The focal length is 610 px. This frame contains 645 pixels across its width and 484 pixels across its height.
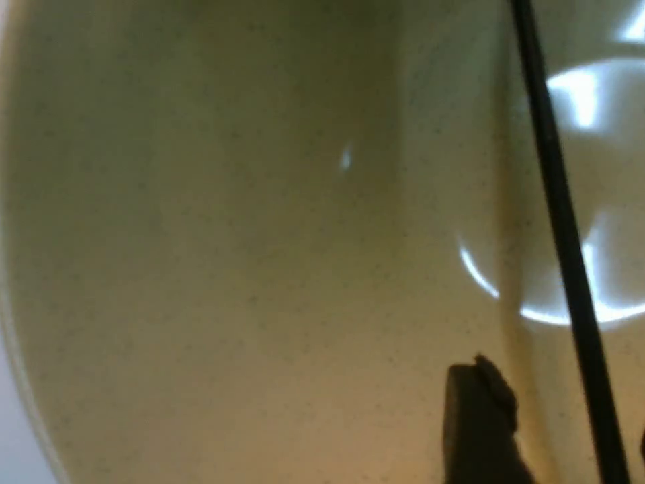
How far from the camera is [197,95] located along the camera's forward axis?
0.426 ft

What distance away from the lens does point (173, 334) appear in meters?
0.143

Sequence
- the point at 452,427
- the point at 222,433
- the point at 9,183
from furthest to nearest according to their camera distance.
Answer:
1. the point at 222,433
2. the point at 9,183
3. the point at 452,427

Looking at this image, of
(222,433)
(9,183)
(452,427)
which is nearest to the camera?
(452,427)

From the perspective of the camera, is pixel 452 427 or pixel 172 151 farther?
pixel 172 151

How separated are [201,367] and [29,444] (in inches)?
4.44

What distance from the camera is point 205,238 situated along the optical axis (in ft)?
0.472

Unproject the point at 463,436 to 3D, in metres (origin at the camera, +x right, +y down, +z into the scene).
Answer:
(0.020, 0.028, 0.087)

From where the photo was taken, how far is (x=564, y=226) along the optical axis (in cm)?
16.6

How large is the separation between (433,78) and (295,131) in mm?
38

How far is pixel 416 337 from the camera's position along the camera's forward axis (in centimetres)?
17.0

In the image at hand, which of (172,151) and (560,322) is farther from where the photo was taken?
(560,322)

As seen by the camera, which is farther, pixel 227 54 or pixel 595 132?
pixel 595 132

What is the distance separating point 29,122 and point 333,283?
8.0 cm

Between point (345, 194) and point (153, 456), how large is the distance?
3.08 inches

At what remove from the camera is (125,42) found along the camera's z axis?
0.115 meters

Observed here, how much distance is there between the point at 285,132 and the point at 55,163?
5.1cm

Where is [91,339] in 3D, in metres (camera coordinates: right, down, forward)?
(-0.050, 0.021, 0.134)

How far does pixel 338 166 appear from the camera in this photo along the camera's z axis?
0.508 ft

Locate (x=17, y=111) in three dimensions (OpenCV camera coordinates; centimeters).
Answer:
(-5.4, -2.3, 11.0)

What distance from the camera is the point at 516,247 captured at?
0.172 metres

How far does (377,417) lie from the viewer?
165 millimetres

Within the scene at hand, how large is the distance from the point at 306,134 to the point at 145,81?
0.041m
